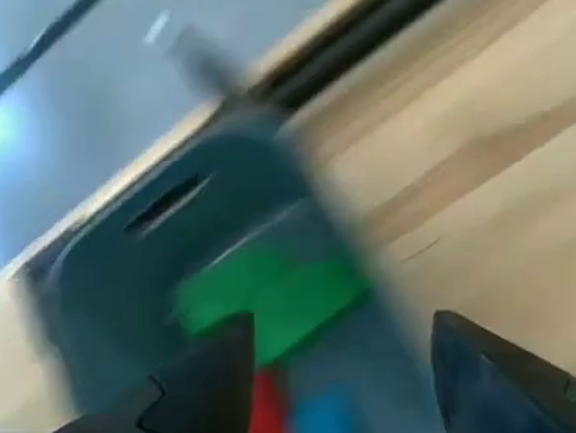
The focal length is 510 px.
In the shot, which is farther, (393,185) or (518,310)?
(393,185)

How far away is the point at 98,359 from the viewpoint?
0.788ft

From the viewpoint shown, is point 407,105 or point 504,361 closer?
point 504,361

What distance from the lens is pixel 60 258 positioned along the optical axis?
0.248 metres

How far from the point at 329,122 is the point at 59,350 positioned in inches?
7.15

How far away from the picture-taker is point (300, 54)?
0.953 ft

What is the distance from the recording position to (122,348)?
0.818 ft

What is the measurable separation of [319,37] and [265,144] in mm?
94

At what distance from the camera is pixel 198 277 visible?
28.5 centimetres

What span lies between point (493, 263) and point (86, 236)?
0.632 feet

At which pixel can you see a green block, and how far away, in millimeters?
(267, 297), 271 millimeters

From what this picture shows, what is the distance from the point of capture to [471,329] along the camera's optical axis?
9.3 cm

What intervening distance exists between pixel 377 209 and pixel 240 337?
18.8cm

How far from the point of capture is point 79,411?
0.745ft

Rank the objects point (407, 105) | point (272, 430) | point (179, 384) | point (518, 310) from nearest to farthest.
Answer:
point (179, 384) < point (518, 310) < point (272, 430) < point (407, 105)

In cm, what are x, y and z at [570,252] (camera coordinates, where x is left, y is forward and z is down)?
(-12.7, 22.5, 1.6)

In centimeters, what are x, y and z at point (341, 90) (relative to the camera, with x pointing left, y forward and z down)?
(-3.0, 29.1, -7.0)

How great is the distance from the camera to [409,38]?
0.916 ft
